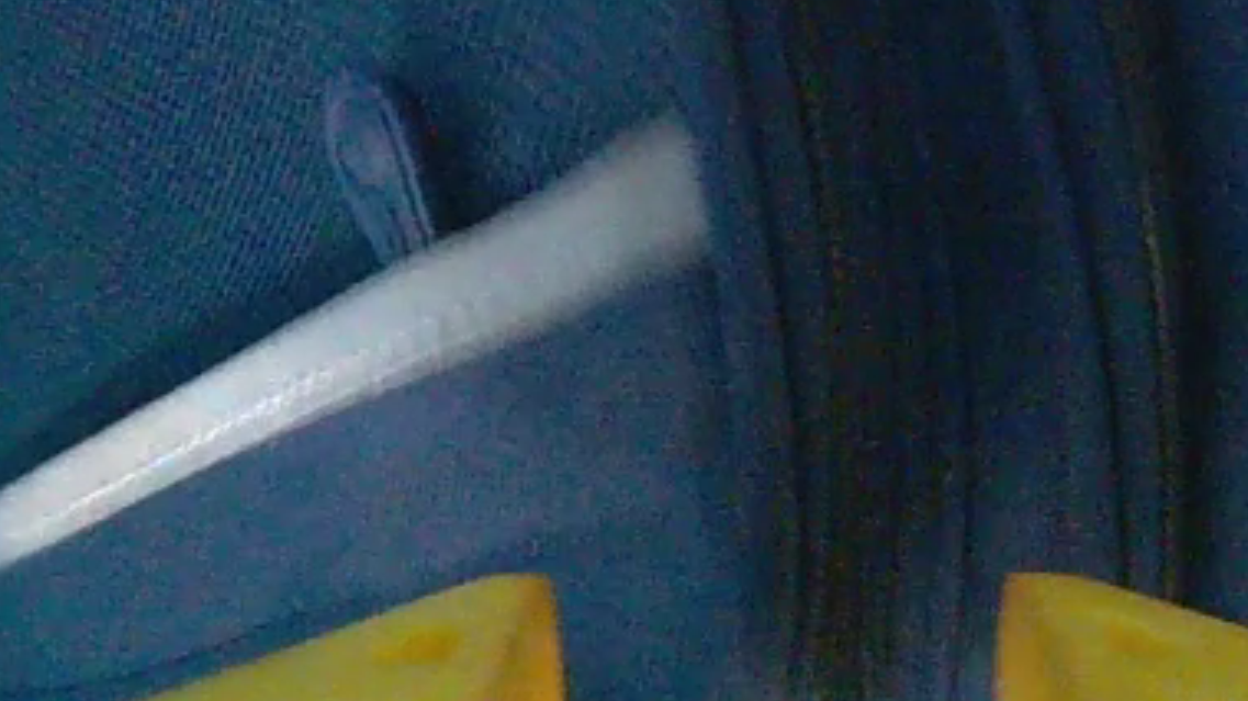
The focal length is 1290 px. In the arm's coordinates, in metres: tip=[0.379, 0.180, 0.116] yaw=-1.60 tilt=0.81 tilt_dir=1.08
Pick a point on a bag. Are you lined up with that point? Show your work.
Bag: pixel (298, 21)
Where the gripper would land if lowered straight down: (1147, 443)
Error right in the picture: about -0.087 m
Error up in the picture: about 0.044 m
Picture right, in the arm's axes = (cos(yaw), sin(yaw)) = (cos(-1.60), sin(-1.60)) = (-0.029, -1.000)
Picture up, in the arm's axes = (-sin(yaw), cos(yaw)) = (1.000, -0.029)
Move = error right * picture right + error up * picture up = -0.087 * (-0.029, -1.000) + 0.044 * (1.000, -0.029) = (0.047, 0.086) m
Target = tip + move = (0.379, 0.180) + (0.047, 0.086) = (0.426, 0.266) m
Distance to move = sqrt(0.047^2 + 0.086^2) = 0.098 m
Lined up (within 0.02 m)? 0.098 >= 0.02, so no
